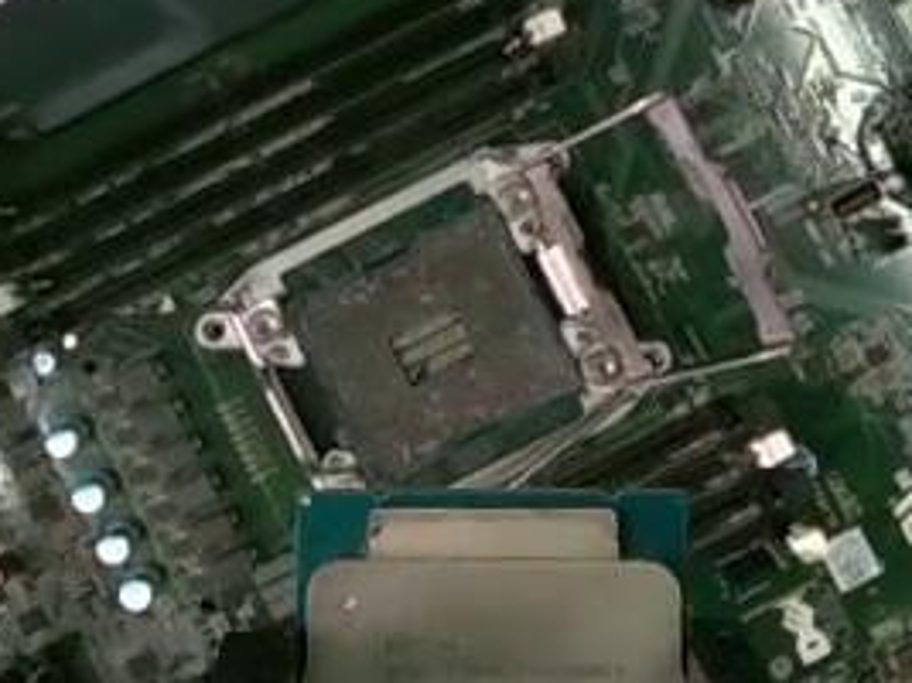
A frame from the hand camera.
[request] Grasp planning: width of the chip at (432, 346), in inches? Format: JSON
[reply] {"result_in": 2.3}
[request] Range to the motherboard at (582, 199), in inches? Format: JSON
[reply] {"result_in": 13.4}
